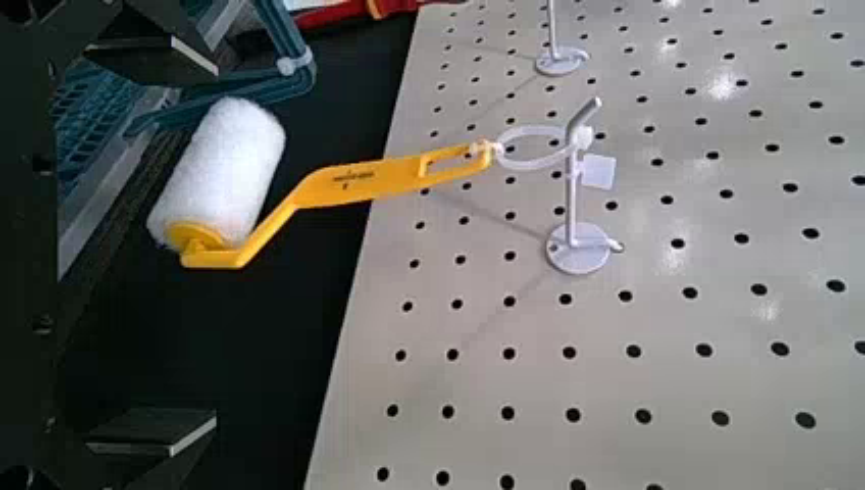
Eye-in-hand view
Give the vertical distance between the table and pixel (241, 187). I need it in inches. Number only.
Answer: 3.6
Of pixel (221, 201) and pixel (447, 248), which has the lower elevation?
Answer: pixel (447, 248)
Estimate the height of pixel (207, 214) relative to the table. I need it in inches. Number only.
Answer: 3.8
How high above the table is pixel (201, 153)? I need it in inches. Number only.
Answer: 4.1
